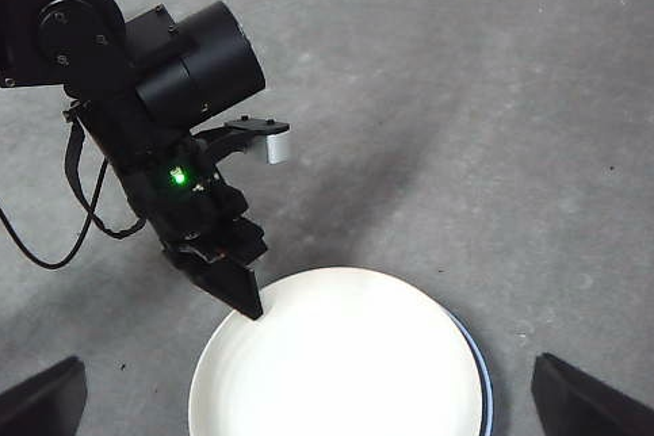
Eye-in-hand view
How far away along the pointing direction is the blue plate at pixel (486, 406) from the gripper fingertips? 25.1 cm
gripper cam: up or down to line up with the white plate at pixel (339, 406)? Down
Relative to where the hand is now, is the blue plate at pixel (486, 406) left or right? Right
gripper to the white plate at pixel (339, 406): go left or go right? Right
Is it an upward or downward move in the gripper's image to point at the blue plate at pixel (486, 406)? Down
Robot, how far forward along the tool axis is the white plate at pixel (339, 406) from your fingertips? 26.8 cm
